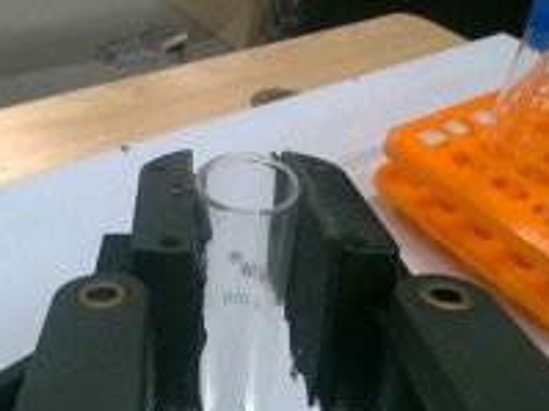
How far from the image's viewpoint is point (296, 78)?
1.610 ft

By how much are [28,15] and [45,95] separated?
568 millimetres

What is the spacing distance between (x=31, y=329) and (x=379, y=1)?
4.467 ft

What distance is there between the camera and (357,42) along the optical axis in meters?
0.567

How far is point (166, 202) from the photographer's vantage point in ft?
0.287

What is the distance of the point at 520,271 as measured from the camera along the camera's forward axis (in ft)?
0.972

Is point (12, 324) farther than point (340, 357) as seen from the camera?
Yes

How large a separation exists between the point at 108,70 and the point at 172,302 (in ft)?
5.982

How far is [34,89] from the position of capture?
1.627m

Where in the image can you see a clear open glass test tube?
(241, 307)

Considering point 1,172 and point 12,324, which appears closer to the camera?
point 12,324

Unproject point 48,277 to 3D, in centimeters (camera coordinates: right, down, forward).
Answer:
(-10.3, 3.3, 26.2)

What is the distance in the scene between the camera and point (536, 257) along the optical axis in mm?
276

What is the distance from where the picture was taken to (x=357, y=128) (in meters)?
0.410

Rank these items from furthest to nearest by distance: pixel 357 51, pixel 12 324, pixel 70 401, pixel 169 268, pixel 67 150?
pixel 357 51, pixel 67 150, pixel 12 324, pixel 169 268, pixel 70 401

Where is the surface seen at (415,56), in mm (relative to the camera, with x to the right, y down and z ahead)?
(122, -133, 558)

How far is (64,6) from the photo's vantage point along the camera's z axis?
2.096 metres

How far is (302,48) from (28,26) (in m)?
1.707
